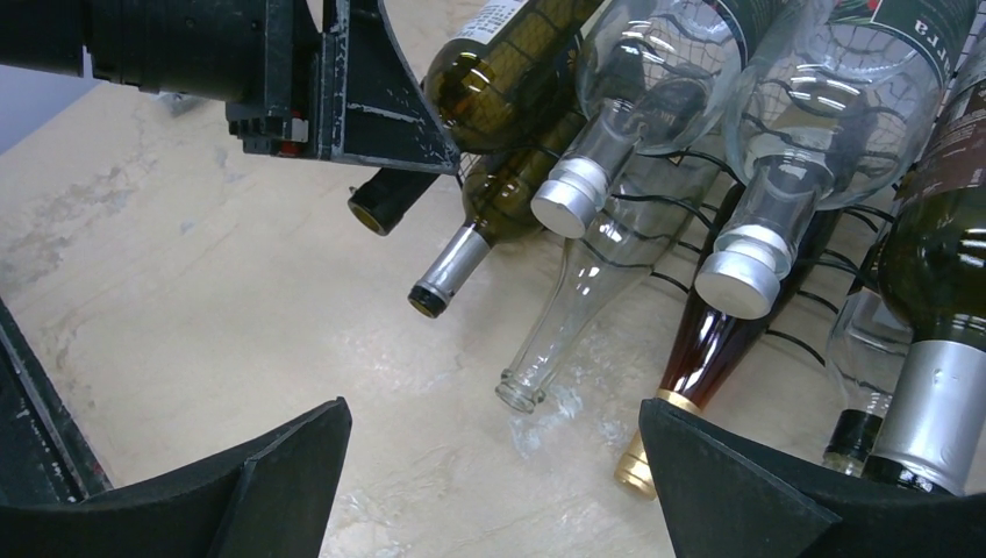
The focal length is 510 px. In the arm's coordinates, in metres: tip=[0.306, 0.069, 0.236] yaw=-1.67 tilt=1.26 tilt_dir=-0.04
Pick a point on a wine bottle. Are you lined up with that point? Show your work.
Wine bottle: pixel (505, 179)
Going straight down, the gripper lands at: (554, 500)
Error right in the image: about -0.020 m
Error up in the image: about 0.219 m
Image right, in the arm's axes = (cos(yaw), sin(yaw)) = (cos(-1.67), sin(-1.67)) = (-0.099, -0.995)
Image up, in the arm's axes = (-sin(yaw), cos(yaw)) = (0.995, -0.099)
Move = error right * image right + error up * image up = -0.020 * (-0.099, -0.995) + 0.219 * (0.995, -0.099) = (0.220, -0.002) m
New position = tip + move = (0.306, 0.069) + (0.220, -0.002) = (0.526, 0.067) m
Length of the move = sqrt(0.220^2 + (-0.002)^2) = 0.220 m
Lined up (within 0.02 m)? 0.220 >= 0.02, so no
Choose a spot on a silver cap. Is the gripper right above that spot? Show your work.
Silver cap: pixel (737, 284)
Going straight down, the gripper lands at: (554, 500)
Error right in the image: about 0.094 m
Error up in the image: about 0.064 m
Image right, in the arm's axes = (cos(yaw), sin(yaw)) = (cos(-1.67), sin(-1.67)) = (-0.099, -0.995)
Image up, in the arm's axes = (-sin(yaw), cos(yaw)) = (0.995, -0.099)
Move = error right * image right + error up * image up = 0.094 * (-0.099, -0.995) + 0.064 * (0.995, -0.099) = (0.054, -0.100) m
New position = tip + move = (0.306, 0.069) + (0.054, -0.100) = (0.360, -0.031) m
Length of the move = sqrt(0.054^2 + (-0.100)^2) = 0.114 m
Lined up (within 0.02 m)? 0.114 >= 0.02, so no
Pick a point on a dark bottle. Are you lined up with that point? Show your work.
Dark bottle: pixel (933, 258)
Going straight down, the gripper lands at: (554, 500)
Error right in the image: about 0.179 m
Error up in the image: about 0.073 m
Image right, in the arm's axes = (cos(yaw), sin(yaw)) = (cos(-1.67), sin(-1.67)) = (-0.099, -0.995)
Image up, in the arm's axes = (-sin(yaw), cos(yaw)) = (0.995, -0.099)
Move = error right * image right + error up * image up = 0.179 * (-0.099, -0.995) + 0.073 * (0.995, -0.099) = (0.055, -0.185) m
New position = tip + move = (0.306, 0.069) + (0.055, -0.185) = (0.361, -0.116) m
Length of the move = sqrt(0.055^2 + (-0.185)^2) = 0.193 m
Lined up (within 0.02 m)? 0.193 >= 0.02, so no
